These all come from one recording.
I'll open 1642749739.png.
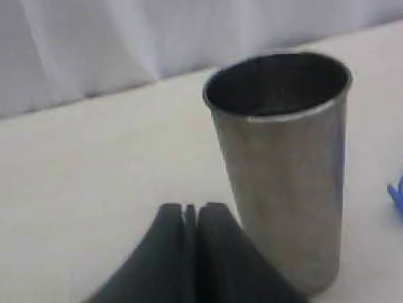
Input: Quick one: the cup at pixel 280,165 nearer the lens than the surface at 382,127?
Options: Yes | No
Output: Yes
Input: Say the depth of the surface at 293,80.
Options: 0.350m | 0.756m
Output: 0.350m
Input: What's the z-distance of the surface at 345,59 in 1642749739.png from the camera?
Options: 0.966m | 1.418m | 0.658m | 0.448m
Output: 0.658m
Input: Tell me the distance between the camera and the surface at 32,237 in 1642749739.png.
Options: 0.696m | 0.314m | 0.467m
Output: 0.467m
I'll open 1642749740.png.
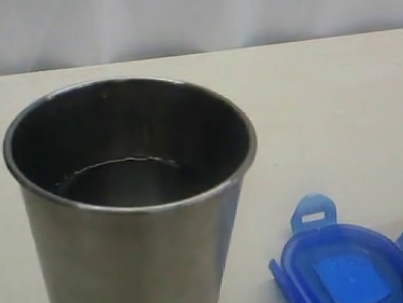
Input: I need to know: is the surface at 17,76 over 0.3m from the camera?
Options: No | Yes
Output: Yes
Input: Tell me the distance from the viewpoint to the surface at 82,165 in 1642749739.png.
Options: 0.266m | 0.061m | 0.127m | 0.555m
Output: 0.555m
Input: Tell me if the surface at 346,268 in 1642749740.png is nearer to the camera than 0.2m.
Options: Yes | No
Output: No
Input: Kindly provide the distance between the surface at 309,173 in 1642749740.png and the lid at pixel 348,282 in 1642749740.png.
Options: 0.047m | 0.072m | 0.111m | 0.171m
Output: 0.111m
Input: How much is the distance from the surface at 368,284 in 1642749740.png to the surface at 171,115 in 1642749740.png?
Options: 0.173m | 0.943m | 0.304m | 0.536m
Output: 0.173m
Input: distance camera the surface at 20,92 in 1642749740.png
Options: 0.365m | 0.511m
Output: 0.511m
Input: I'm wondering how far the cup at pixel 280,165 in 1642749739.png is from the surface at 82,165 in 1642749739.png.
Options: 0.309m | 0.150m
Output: 0.309m
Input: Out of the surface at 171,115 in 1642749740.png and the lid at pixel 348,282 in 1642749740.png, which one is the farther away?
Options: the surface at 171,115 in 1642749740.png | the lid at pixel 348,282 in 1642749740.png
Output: the lid at pixel 348,282 in 1642749740.png
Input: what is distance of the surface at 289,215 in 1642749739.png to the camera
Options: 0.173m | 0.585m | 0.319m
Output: 0.319m
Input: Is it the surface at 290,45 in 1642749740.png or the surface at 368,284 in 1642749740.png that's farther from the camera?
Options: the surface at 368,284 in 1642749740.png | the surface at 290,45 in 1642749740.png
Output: the surface at 290,45 in 1642749740.png
